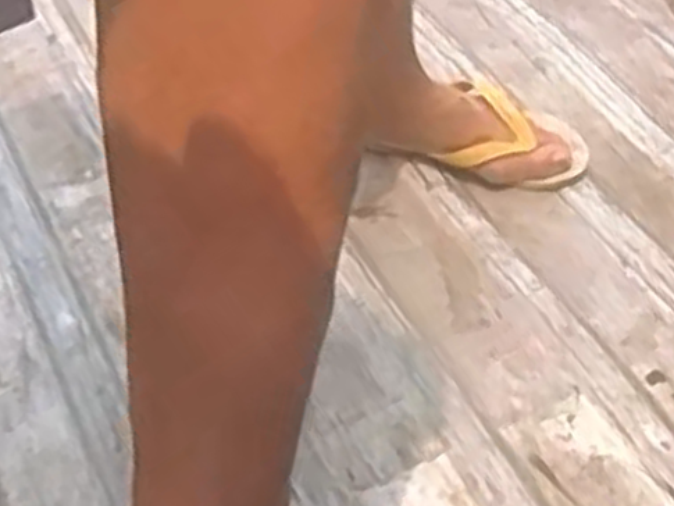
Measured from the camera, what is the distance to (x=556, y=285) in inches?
35.93

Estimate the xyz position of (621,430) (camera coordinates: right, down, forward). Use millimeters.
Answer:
(228, 141, 791)

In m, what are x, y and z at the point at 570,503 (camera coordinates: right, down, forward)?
(0.177, 0.190, 0.752)

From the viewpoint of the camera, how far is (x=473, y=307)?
90.6cm

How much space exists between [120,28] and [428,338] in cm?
61.4

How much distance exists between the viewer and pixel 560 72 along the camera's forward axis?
44.77 inches

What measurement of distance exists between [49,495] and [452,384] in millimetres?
316

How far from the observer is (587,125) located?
1.08 metres

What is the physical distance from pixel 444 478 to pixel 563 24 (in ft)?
2.13

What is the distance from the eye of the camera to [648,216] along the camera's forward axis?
0.97 meters

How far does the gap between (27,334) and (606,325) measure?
49.4cm

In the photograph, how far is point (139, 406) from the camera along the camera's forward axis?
0.32 m

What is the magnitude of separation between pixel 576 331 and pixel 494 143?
226 millimetres

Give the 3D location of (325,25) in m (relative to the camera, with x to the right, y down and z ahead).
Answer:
(-0.002, -0.057, 0.265)

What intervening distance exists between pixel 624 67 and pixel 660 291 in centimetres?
36.1

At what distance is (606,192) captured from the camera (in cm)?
100.9

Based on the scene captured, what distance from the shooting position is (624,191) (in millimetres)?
1006

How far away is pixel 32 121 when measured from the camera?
1125mm
